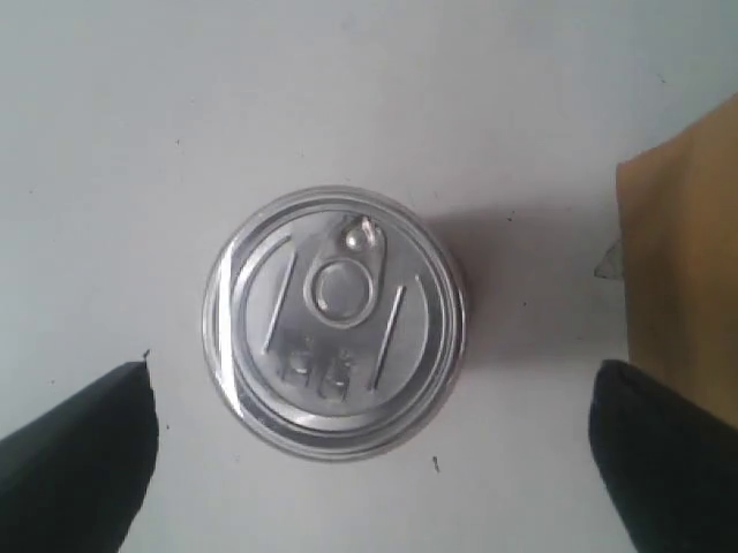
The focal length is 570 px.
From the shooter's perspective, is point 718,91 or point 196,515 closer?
point 718,91

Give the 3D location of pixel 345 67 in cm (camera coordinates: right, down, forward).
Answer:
(-1.1, -9.2, 28.5)

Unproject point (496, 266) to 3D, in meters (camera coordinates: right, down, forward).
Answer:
(0.060, 0.007, 0.266)

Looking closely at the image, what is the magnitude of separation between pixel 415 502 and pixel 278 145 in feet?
0.610

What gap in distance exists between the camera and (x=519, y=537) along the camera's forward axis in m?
0.258

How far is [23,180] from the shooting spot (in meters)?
0.316

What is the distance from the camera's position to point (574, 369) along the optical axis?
25.7 centimetres

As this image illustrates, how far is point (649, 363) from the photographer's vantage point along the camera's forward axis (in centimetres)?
22.1

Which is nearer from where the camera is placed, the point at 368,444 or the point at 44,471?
the point at 44,471

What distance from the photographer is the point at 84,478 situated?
9.3cm

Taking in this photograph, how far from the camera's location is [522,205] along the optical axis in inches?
10.43

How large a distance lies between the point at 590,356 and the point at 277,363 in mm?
159

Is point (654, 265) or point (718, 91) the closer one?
point (654, 265)

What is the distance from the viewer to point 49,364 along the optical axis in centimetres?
30.6

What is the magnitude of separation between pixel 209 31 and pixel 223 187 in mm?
83

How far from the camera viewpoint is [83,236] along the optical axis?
307 millimetres

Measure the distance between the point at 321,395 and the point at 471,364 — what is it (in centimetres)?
12.7

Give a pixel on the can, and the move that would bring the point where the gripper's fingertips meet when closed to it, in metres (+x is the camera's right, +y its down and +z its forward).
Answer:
[336,324], offset (-0.010, -0.012, 0.037)
